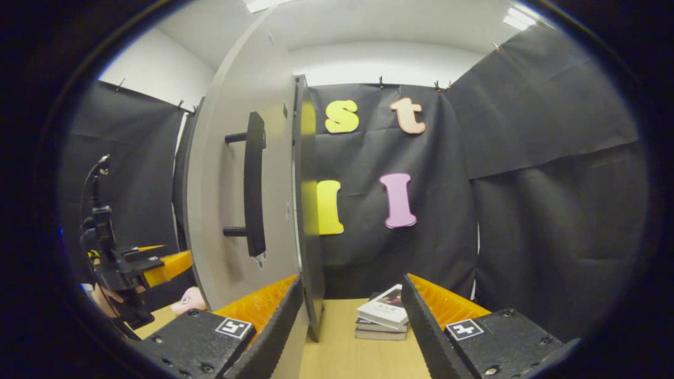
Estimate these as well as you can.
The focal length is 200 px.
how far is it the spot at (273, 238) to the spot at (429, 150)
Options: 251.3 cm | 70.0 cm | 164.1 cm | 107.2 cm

107.2 cm

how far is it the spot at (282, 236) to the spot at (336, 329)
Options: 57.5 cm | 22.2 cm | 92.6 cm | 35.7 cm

57.5 cm

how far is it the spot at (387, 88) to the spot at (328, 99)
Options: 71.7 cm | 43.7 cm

43.7 cm

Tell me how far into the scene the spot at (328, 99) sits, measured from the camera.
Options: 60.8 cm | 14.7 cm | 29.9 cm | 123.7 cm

123.7 cm

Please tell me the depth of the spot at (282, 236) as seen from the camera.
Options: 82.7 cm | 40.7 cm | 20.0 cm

40.7 cm

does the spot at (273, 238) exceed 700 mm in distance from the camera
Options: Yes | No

No

